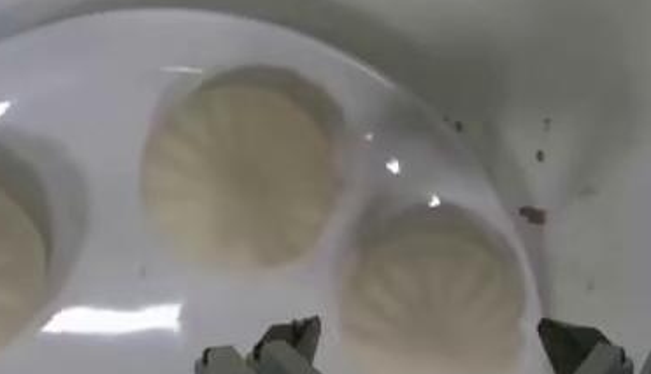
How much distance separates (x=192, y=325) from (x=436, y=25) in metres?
0.178

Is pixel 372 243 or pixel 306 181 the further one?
pixel 372 243

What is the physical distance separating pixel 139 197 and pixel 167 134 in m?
0.045

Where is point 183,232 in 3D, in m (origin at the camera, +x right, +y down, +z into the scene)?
(-0.053, 0.017, 0.230)

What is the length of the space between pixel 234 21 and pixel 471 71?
11.2 cm

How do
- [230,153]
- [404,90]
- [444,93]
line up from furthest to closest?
[444,93] > [404,90] > [230,153]

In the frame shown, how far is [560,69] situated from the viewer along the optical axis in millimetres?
277

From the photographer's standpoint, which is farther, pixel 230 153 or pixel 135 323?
pixel 135 323

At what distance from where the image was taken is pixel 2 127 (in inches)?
9.91

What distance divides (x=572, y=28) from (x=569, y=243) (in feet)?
0.351

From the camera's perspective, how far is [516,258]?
0.251 m

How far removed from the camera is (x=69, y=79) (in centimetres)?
25.0

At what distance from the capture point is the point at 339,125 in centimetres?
25.6

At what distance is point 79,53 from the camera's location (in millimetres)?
246

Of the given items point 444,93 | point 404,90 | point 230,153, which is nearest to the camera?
point 230,153

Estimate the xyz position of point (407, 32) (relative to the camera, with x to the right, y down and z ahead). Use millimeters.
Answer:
(40, -73, 276)

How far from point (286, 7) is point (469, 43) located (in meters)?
0.088

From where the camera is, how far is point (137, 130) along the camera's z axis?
260mm

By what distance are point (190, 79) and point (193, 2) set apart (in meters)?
0.043

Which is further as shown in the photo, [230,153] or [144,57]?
[144,57]

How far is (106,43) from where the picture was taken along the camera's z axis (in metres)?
0.245

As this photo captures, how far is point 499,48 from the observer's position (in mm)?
277

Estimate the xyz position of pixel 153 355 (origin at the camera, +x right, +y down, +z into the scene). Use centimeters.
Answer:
(-7.4, 7.4, 26.5)
